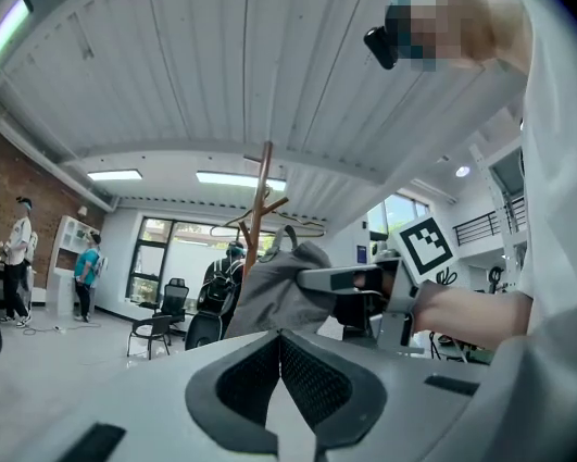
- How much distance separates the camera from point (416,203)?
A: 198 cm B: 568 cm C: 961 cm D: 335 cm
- B: 568 cm
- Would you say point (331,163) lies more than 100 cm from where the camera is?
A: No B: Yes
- B: Yes
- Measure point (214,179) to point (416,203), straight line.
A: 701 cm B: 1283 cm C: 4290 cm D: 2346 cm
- A: 701 cm
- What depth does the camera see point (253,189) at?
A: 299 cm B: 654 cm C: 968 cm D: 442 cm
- A: 299 cm
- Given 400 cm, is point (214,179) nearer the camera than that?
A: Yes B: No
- A: Yes
